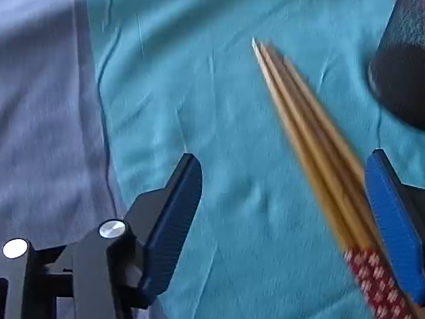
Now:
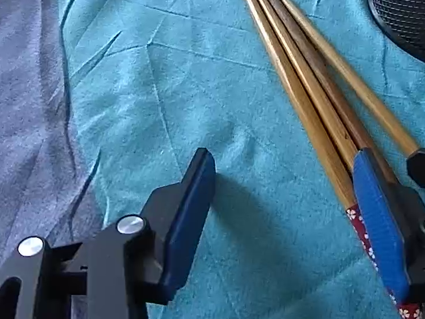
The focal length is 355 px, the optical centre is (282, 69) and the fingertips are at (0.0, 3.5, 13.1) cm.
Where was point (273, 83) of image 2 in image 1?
[285, 146]
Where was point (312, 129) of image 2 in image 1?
[317, 187]
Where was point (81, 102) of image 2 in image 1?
[120, 153]
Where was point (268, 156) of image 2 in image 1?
[279, 207]
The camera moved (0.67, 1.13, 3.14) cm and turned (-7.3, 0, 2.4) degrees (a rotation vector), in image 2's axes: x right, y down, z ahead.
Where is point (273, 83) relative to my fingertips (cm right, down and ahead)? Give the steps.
In image 1: (285, 146)
Lens distortion: too large to triangulate
Depth ≈ 15.8 cm
Right of the camera = (x - centre x) * depth / focal length = (273 - 282) * 15.8 / 355 = -0.4 cm
Down from the camera = (y - centre y) * depth / focal length = (83 - 69) * 15.8 / 355 = 0.6 cm
Offset = (right, down, depth) - fingertips = (-0.4, 0.6, 15.8) - (0.0, 3.5, 13.1) = (-0.4, -2.9, 2.7) cm
Between the fingers? no
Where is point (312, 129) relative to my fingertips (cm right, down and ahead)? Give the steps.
In image 1: (317, 187)
Lens distortion: small
Without the rotation = (317, 187) rotated by (7.3, 0, -2.4) degrees = (320, 137)
Parallax in x = 320 - 312 = 8 px, too small to triangulate
Depth ≈ 14.1 cm
Right of the camera = (x - centre x) * depth / focal length = (312 - 282) * 14.1 / 355 = 1.2 cm
Down from the camera = (y - centre y) * depth / focal length = (129 - 69) * 14.1 / 355 = 2.4 cm
Offset = (right, down, depth) - fingertips = (1.2, 2.4, 14.1) - (0.0, 3.5, 13.1) = (1.2, -1.1, 1.0) cm
Between the fingers? maybe
